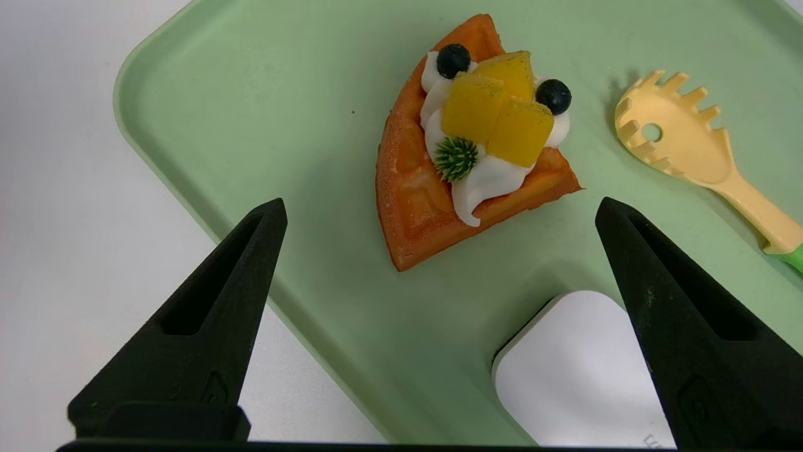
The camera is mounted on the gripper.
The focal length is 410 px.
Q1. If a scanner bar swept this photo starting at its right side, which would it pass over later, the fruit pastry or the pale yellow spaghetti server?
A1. the fruit pastry

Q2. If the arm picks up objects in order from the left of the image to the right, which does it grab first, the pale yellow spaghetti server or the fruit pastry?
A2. the fruit pastry

